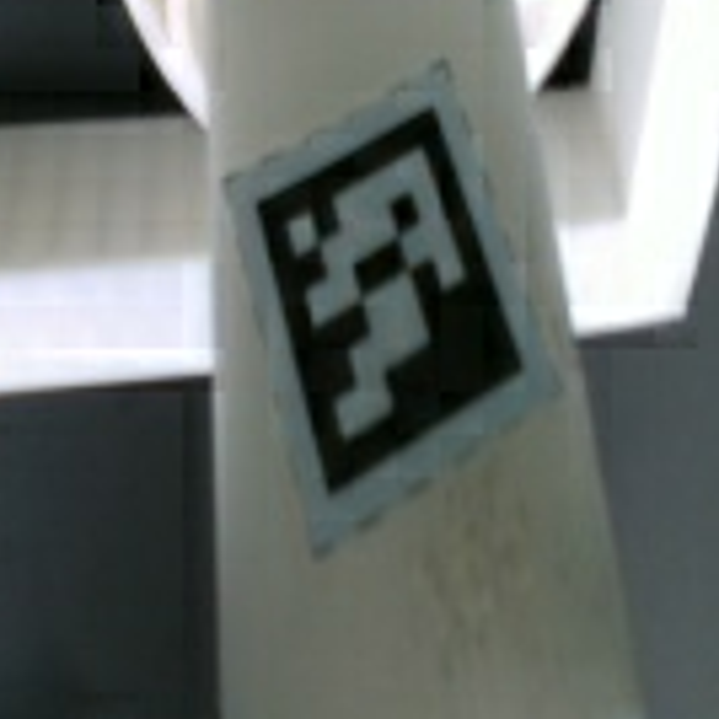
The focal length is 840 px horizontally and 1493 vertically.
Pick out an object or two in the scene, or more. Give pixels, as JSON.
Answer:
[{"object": "leg", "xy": [399, 340]}]

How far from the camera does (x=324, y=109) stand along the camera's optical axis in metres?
0.08

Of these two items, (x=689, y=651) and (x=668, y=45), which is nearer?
(x=668, y=45)

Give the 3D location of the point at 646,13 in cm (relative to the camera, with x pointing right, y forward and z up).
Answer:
(6.3, 18.5, 4.3)

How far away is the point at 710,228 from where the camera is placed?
0.768ft

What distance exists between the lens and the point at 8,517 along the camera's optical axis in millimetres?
255

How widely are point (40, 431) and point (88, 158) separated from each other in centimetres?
6.5

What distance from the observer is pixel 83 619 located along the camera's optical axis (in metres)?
0.28

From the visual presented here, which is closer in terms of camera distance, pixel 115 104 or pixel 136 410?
pixel 115 104

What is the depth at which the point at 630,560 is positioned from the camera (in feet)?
0.96

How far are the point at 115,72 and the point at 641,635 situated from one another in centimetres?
21.8

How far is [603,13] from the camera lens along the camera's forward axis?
0.670 ft

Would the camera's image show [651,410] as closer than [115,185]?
No

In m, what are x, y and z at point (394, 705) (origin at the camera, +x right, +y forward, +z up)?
(0.003, 0.070, -0.016)

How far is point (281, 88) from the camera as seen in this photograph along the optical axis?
84mm

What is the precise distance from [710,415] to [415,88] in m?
0.21

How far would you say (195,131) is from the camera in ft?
0.66

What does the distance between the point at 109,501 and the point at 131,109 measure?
0.264 feet
